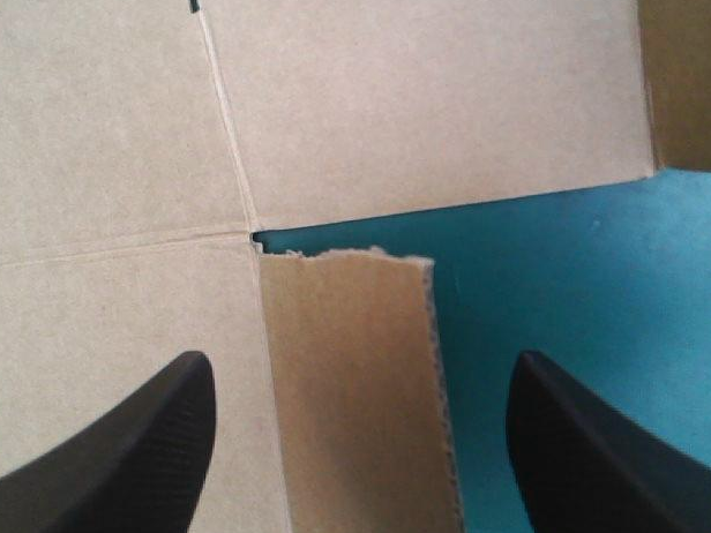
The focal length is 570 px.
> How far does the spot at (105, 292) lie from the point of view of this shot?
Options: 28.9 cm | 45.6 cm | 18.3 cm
18.3 cm
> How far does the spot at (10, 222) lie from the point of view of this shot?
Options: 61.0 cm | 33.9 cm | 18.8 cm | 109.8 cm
18.8 cm
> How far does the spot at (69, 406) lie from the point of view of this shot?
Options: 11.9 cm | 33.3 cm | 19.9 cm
19.9 cm
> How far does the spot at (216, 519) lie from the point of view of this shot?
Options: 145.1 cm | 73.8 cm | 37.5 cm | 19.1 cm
19.1 cm
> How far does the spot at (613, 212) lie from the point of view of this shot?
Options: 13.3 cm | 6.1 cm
13.3 cm
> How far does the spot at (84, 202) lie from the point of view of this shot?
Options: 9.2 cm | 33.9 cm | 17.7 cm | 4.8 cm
17.7 cm
